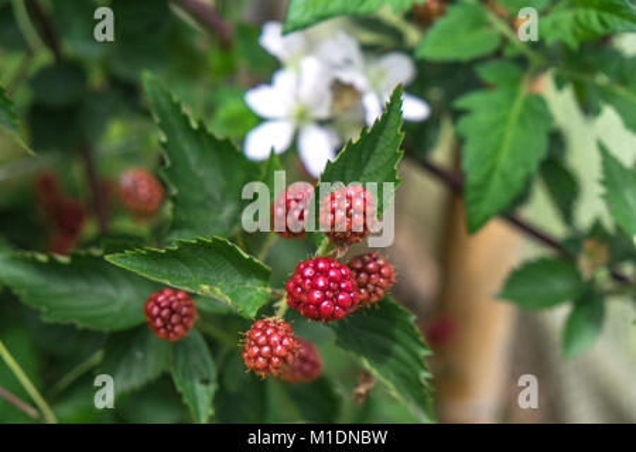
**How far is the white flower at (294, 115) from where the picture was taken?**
The depth is 30.5 cm.

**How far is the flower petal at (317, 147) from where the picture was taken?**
The depth is 30.6 cm.

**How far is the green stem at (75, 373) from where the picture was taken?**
The depth is 29.2 cm.

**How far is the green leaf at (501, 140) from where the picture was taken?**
The depth is 29.1 cm.

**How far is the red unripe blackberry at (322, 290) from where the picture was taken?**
The depth is 22.3 cm.

